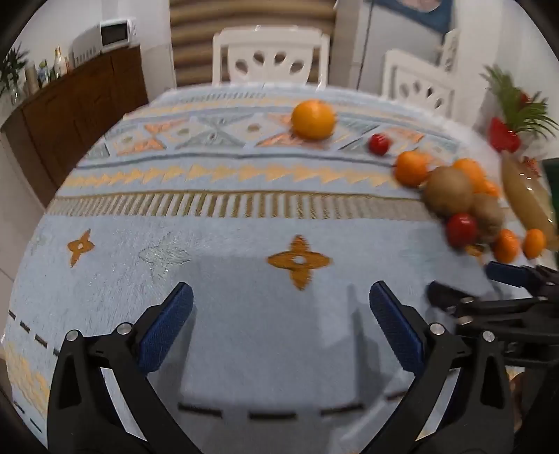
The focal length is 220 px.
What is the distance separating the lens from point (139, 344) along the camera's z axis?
0.057m

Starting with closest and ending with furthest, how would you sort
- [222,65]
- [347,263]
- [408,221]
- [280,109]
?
[347,263] < [408,221] < [280,109] < [222,65]

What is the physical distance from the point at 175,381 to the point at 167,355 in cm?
1.8

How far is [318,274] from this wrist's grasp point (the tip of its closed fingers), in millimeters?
33

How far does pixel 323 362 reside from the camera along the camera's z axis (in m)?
0.109

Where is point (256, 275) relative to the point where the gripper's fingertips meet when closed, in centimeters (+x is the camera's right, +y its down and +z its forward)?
(-1.6, 0.1, 1.6)

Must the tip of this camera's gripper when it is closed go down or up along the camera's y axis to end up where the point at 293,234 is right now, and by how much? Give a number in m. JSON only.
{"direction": "up", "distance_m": 0.026}

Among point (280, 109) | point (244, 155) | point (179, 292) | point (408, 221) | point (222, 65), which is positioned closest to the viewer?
point (179, 292)

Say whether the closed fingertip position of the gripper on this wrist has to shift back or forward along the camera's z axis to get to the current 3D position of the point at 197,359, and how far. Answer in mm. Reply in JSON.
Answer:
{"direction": "back", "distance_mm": 24}

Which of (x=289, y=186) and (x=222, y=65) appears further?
(x=222, y=65)

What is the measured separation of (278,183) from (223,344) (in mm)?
152

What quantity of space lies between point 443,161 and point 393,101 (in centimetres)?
34.8

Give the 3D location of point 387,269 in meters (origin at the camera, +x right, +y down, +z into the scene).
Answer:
(0.085, 0.036, 0.152)

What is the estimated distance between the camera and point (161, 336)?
71 mm

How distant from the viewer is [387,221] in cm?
18.4

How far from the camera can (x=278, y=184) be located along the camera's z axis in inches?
8.17

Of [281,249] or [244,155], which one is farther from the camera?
[244,155]

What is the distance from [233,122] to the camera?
0.292 m

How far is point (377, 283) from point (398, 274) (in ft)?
0.202

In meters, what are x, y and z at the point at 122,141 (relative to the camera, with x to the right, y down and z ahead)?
(-0.261, -0.136, 0.270)

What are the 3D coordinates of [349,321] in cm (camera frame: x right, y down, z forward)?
(4.6, 6.4, 12.6)

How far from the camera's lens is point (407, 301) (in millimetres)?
133

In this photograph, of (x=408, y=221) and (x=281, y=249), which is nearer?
(x=281, y=249)

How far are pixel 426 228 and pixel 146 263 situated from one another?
0.257 metres

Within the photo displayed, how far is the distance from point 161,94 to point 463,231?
2144mm

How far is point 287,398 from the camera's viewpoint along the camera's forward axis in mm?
94

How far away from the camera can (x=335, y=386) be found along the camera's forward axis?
0.098 metres
